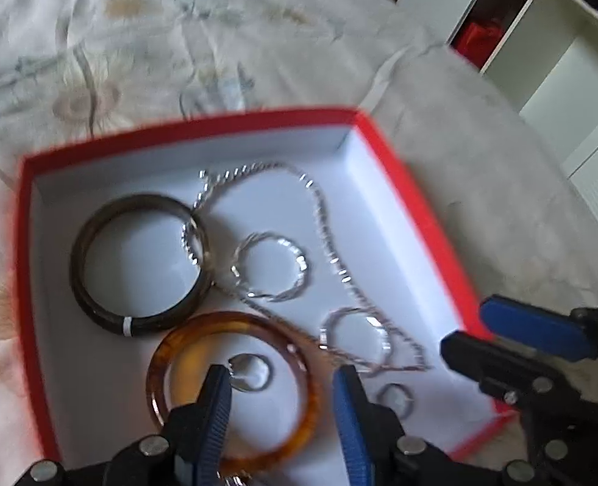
Point [53, 140] from point [274, 174], distance, in centimetres? A rough figure will do. Return JSON. -> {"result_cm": 15}
Compute the depth of point [298, 194] in camera coordinates. (Unit: centimetres) A rough figure will do. Return JSON. -> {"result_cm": 23}
I want to know how far point [149, 107] is from the camera. (Unit: centimetres) A rough figure will do. Return JSON. -> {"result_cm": 24}
Tell me how far into the scene point [53, 140] sits, measured from the camera. (Unit: centimetres) A rough figure will do. Return JSON. -> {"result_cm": 20}
What depth does the camera see point [141, 180] at, in centimetres? A rough figure will do. Return JSON. -> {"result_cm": 20}
Let me check the distance from point [23, 309] to point [298, 194]. (Unit: centimetres) A rough figure will do. Return JSON. -> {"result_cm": 17}
What distance separates point [274, 174] from the camera, in centimetres? A rough figure will do. Return JSON. -> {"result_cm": 23}
Is the distance from the camera to point [302, 14] smaller than the distance from the camera to point [23, 309]? Return JSON. -> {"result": false}
